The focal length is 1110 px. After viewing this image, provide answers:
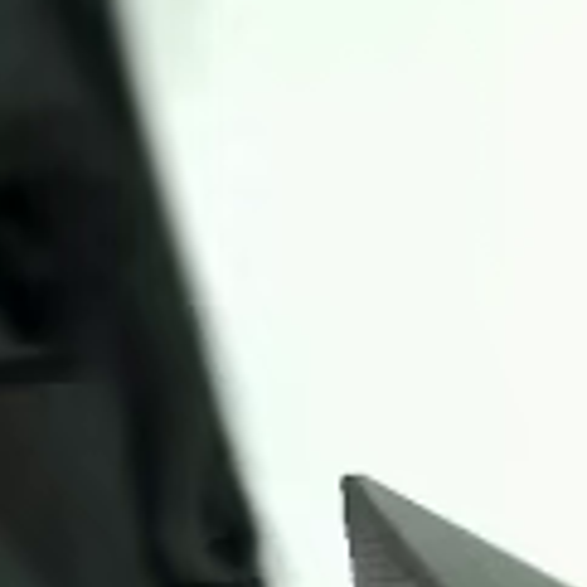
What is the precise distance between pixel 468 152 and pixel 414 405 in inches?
2.06

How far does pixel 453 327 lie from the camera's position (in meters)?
0.205

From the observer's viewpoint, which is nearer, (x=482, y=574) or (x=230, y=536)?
(x=482, y=574)

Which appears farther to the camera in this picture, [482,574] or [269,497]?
[269,497]

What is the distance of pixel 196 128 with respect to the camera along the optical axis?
0.211m

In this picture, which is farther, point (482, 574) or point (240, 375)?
point (240, 375)

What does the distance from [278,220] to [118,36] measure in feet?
0.152

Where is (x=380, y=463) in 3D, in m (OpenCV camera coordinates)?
(0.017, 0.034, 0.227)

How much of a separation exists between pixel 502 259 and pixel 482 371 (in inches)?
0.90

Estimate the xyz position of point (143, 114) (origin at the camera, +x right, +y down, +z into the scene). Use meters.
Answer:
(-0.029, -0.035, 0.215)

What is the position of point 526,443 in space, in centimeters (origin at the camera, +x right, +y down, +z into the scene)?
(4.1, 2.7, 20.9)

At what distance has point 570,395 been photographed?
0.201 m

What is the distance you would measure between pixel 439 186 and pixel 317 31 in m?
0.033

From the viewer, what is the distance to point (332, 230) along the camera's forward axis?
208mm

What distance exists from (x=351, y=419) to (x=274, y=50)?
75mm

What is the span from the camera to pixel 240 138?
20.8 centimetres

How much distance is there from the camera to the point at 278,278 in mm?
218

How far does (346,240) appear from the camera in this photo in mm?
207

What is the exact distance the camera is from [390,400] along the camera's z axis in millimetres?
219

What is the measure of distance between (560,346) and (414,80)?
52 millimetres

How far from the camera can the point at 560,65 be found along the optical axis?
177 mm
